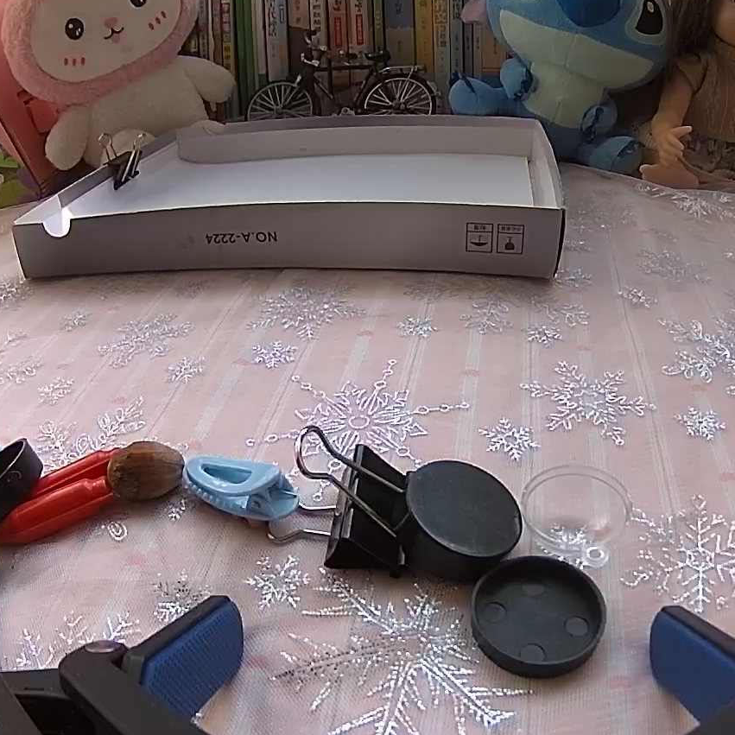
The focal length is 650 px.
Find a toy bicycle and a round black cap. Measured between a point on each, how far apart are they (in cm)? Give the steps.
Toy bicycle: pixel (389, 87), depth ≈ 51.3 cm
Round black cap: pixel (537, 610), depth ≈ 15.8 cm
Gap in the image plane ≈ 38.0 cm
Depth gap = 51.3 - 15.8 = 35.5 cm
Total distance = sqrt(gap in the image plane^2 + depth gap^2) = sqrt(38.0^2 + 35.5^2) = 52.0 cm
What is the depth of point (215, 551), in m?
0.17
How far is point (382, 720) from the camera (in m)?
0.14
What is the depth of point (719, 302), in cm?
28.8
